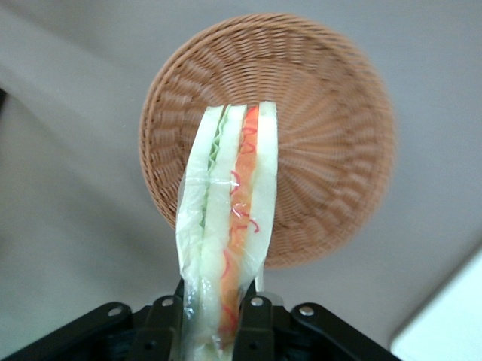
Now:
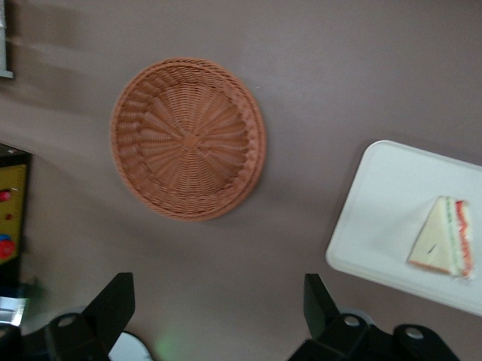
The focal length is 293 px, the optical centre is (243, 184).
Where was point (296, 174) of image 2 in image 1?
[392, 233]
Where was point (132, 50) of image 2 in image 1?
out of view
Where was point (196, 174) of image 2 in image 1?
hidden
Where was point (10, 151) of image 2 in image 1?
out of view
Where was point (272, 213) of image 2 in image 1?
[338, 274]
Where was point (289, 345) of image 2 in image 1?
out of view
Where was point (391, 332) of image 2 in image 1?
on the gripper
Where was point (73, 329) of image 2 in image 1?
on the gripper
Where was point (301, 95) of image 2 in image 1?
[444, 130]
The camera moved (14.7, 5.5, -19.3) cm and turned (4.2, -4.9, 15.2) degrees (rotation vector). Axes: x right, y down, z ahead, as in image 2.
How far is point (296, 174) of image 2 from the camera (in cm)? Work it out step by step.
Same point in image 1: (392, 233)
Lens distortion: small
Corrected for the turn = (392, 233) rotated by (-4.2, 4.9, -15.2) degrees = (438, 211)
Parallax in x = 438 - 296 = 142 px
Pixels from centre = 438 - 243 = 195 px
Depth = (focal length × move right - pixels from centre × move ahead) / parallax = (293 × 14.7 - 195 × (-19.3)) / 142 = (4307.1 - (-3763.5)) / 142 = 8070.6 / 142 = 56.8 cm
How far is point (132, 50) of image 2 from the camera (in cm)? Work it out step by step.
Same point in image 1: out of view, so can't triangulate
Depth ≈ 56.3 cm
